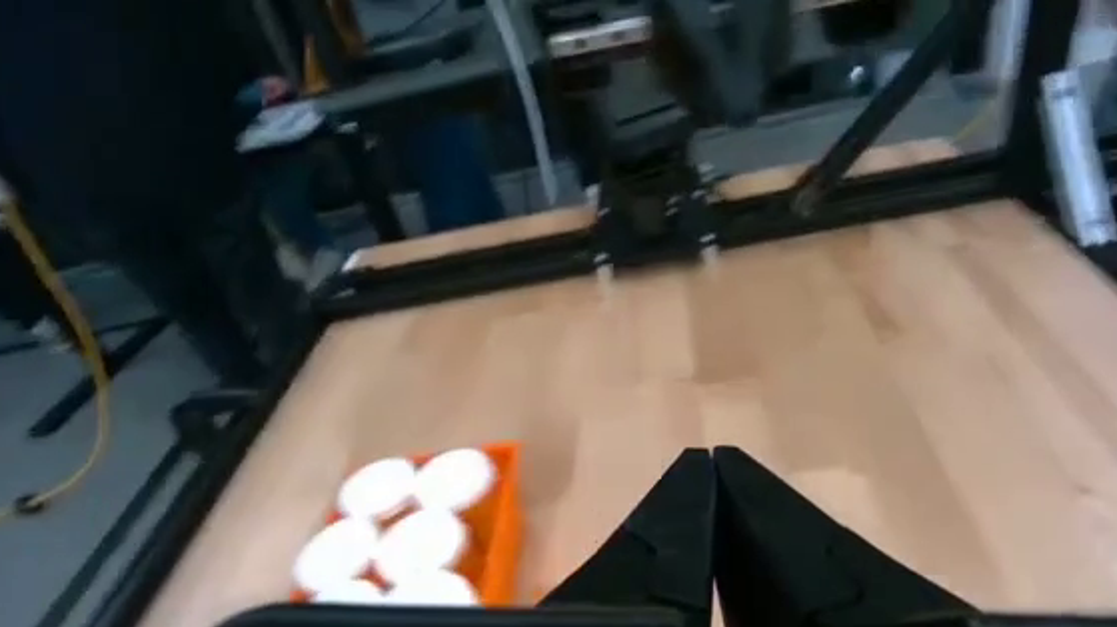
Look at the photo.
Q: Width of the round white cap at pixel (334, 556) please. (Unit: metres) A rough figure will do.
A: It's about 0.05 metres across.
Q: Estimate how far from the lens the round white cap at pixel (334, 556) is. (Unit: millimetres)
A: The depth is 345 millimetres.
